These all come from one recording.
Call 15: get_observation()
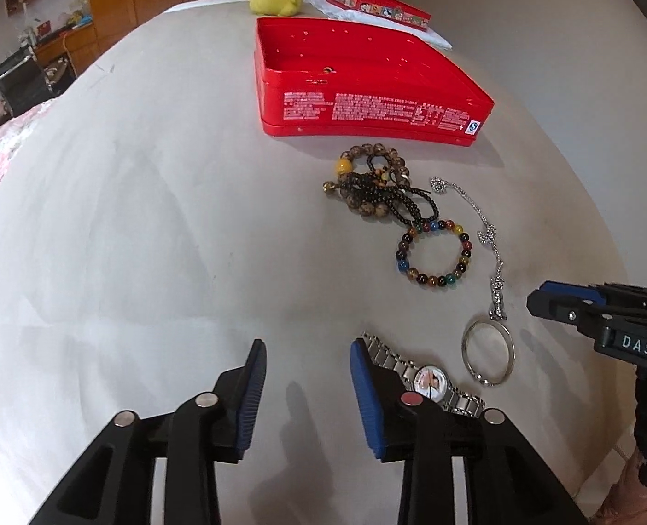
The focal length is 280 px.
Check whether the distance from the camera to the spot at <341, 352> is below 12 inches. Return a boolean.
true

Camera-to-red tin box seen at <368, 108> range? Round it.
Roughly 9 inches from the viewpoint.

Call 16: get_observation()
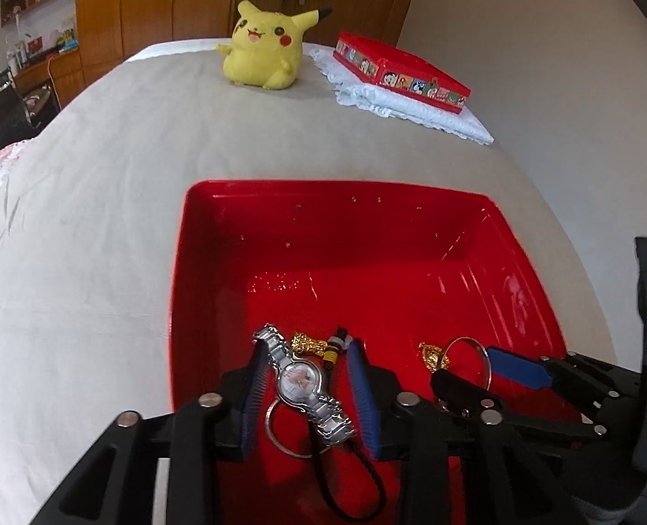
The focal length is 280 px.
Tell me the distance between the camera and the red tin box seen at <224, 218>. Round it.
7 inches.

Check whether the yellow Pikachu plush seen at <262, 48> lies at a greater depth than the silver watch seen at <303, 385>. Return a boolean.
true

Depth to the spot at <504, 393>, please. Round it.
Estimated at 7 inches.

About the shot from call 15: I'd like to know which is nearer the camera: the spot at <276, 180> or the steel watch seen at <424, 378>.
The steel watch seen at <424, 378> is the nearer one.

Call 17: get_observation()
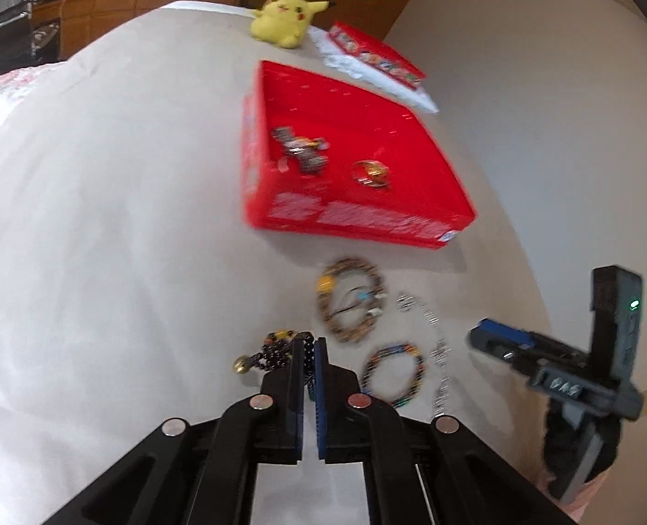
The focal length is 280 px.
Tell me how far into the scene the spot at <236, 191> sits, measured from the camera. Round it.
Roughly 10 inches.

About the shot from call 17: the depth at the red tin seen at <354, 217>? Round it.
About 10 inches from the camera.

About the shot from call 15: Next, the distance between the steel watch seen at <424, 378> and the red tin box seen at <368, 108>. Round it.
Straight line: 9 inches.

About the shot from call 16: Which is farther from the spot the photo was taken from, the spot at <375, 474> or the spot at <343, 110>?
The spot at <343, 110> is more distant.

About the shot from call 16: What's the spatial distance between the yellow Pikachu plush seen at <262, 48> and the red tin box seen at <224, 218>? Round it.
Somewhere around 13 inches.

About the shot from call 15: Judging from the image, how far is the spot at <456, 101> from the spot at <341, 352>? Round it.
The distance is about 10 inches.

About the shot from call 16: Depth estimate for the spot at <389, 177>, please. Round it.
It's roughly 12 inches from the lens.

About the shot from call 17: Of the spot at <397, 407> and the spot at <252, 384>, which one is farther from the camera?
the spot at <397, 407>

